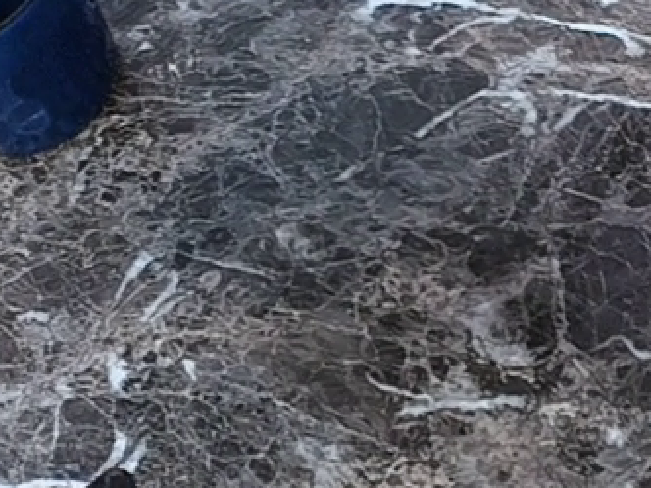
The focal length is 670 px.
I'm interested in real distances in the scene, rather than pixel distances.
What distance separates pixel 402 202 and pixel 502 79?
3.12 inches

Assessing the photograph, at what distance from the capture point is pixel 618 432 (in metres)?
0.237

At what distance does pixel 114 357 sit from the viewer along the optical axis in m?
0.261

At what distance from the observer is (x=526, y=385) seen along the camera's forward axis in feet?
0.809

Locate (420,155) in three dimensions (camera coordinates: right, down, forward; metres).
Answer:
(0.040, -0.038, 0.284)

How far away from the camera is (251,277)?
0.269 m

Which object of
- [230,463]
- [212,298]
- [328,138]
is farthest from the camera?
[328,138]

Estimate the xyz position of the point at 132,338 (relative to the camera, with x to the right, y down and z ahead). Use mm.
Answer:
(-79, 37, 264)

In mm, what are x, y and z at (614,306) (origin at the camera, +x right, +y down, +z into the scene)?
(117, 26, 255)

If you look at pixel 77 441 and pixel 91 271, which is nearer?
pixel 77 441

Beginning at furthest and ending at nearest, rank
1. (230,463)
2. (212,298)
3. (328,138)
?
1. (328,138)
2. (212,298)
3. (230,463)

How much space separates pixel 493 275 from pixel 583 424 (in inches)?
2.75

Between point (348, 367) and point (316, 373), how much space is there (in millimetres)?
12

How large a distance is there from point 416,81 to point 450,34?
33mm

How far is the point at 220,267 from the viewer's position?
271 mm

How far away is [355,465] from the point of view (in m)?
0.241

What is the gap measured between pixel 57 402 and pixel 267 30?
193 mm

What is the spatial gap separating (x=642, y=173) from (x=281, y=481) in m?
0.202

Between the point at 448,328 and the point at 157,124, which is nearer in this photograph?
the point at 448,328

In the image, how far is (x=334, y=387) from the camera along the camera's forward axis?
25.2cm

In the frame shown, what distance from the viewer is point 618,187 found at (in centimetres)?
27.3

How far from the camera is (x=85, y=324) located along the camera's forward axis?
0.267 m
